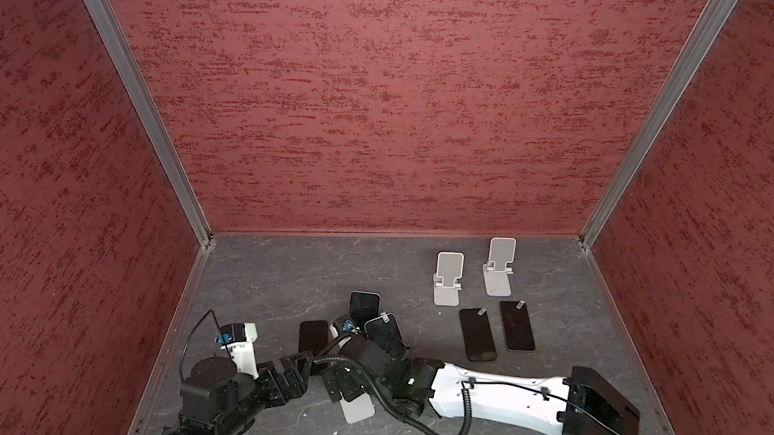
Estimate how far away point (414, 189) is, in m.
1.120
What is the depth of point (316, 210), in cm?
119.1
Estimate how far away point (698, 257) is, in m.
0.844
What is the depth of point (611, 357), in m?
0.985
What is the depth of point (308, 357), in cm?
69.3
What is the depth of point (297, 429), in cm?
86.7
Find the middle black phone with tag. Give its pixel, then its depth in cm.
(480, 341), 100.3 cm
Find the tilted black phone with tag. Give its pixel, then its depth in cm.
(383, 331), 86.9 cm
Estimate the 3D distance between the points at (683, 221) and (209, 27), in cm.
109.1
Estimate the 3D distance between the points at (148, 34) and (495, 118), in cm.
77.7
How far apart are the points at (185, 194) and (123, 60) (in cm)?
36.2
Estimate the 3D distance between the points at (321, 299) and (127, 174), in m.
0.535
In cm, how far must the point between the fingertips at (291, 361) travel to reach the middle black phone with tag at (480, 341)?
49.6
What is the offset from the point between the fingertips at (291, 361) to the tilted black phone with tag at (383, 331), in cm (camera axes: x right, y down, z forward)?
16.8, -3.4, 14.2
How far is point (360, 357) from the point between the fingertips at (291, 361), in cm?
18.8
